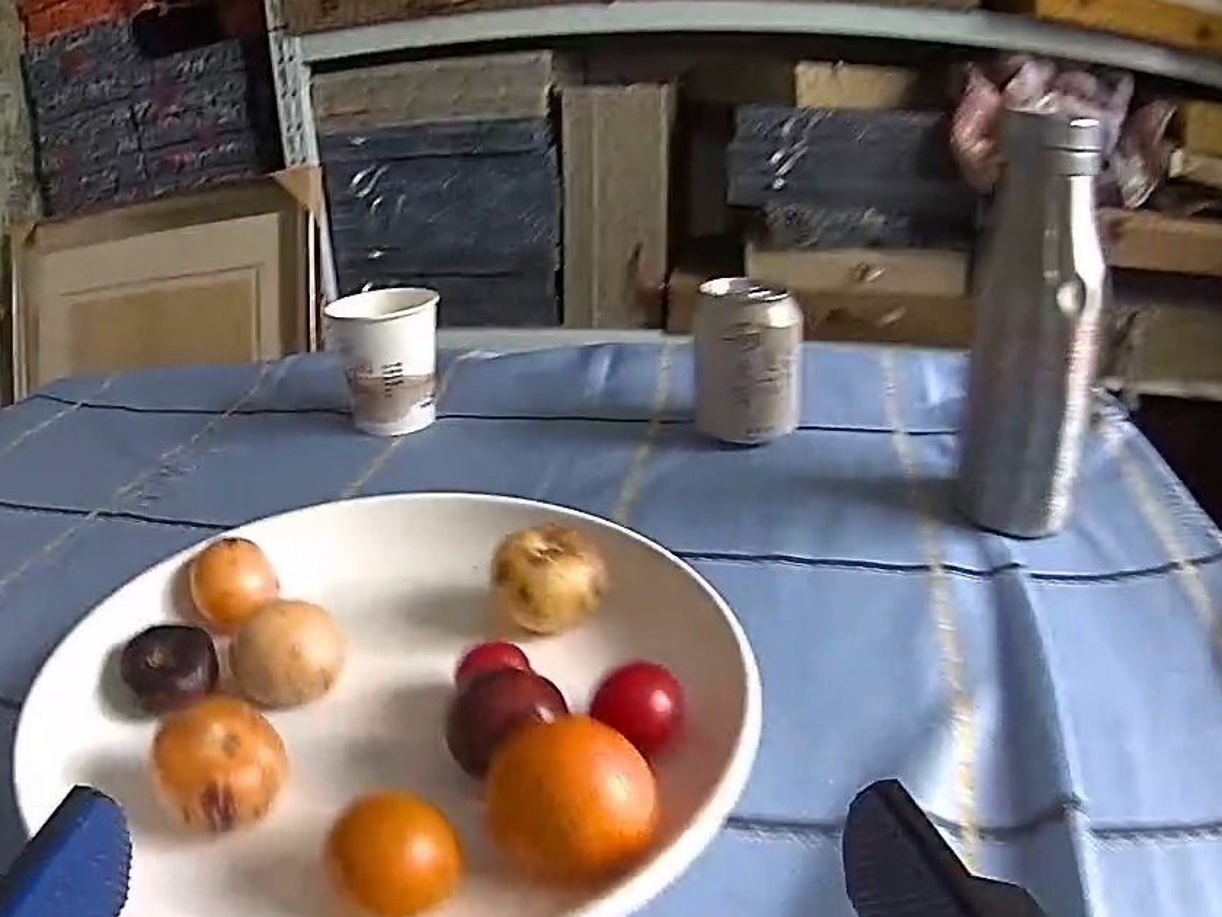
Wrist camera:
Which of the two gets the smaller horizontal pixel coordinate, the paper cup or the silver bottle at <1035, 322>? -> the paper cup
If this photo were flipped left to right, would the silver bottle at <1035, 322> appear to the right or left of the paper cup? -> left
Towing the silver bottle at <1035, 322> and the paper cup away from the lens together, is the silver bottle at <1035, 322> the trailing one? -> yes
